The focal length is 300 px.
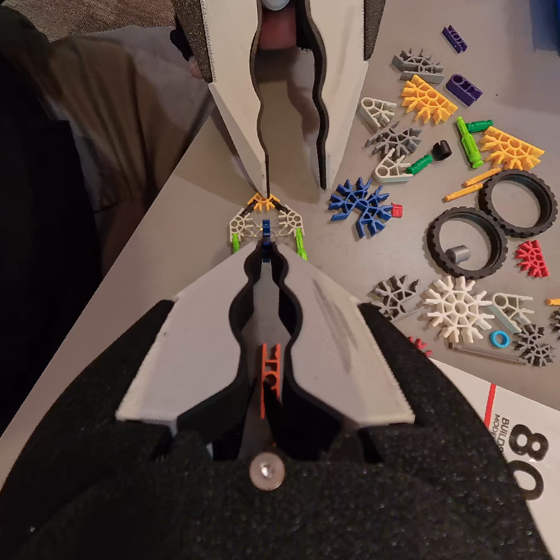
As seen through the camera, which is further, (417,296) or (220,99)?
(417,296)

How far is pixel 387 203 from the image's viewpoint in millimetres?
194

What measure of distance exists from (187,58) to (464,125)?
0.18 meters

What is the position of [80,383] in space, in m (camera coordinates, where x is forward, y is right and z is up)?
(0.069, -0.046, -0.024)

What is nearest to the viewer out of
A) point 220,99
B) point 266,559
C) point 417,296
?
point 266,559

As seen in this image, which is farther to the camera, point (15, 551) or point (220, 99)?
point (220, 99)

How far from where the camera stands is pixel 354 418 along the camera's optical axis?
0.07m

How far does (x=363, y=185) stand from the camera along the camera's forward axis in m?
0.19

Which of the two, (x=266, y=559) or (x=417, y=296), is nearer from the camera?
(x=266, y=559)

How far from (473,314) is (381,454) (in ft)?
0.47

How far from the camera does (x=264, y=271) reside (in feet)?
0.58

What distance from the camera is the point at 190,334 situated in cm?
8.3

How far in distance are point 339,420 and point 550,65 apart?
0.31m

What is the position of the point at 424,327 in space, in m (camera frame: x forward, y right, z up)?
(0.176, 0.081, -0.027)

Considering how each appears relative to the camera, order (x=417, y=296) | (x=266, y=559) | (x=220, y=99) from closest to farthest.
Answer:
(x=266, y=559) → (x=220, y=99) → (x=417, y=296)

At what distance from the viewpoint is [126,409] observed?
0.06 m

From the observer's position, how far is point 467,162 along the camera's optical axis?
0.20 metres

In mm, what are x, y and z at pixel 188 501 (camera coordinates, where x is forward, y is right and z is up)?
(47, -14, -35)

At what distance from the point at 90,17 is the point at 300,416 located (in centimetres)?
160.9

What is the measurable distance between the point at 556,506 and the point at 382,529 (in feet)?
0.55

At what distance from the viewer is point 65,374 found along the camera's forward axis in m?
0.16

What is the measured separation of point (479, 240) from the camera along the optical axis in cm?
19.1

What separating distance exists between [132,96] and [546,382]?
0.41m
